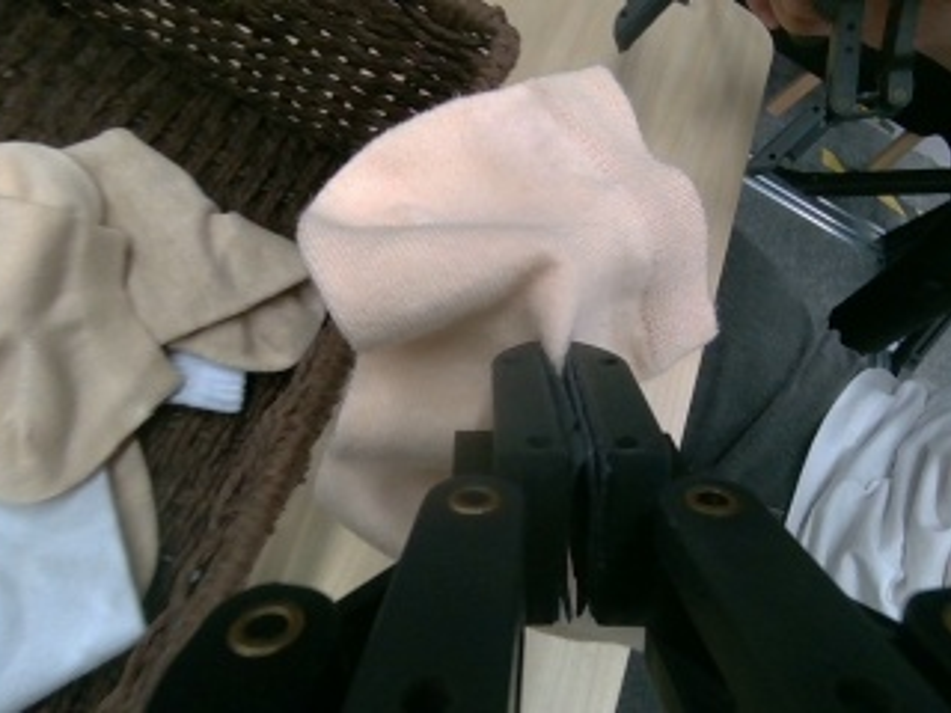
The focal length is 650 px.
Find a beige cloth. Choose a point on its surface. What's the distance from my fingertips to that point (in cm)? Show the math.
Where the fingertips would meet: at (545, 399), depth ~ 11.4 cm
Beige cloth: at (54, 259), depth ~ 20.7 cm
Forward = object depth - fingertip depth = 20.7 - 11.4 = 9.3 cm
Right of the fingertips ~ -15.1 cm
Down from the fingertips ~ -3.9 cm
Straight-line distance = sqrt(forward**2 + right**2 + down**2) = sqrt(9.3**2 + (-15.1)**2 + (-3.9)**2) = 18.2 cm
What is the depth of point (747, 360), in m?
0.43
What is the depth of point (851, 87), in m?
0.29
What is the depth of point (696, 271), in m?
0.16
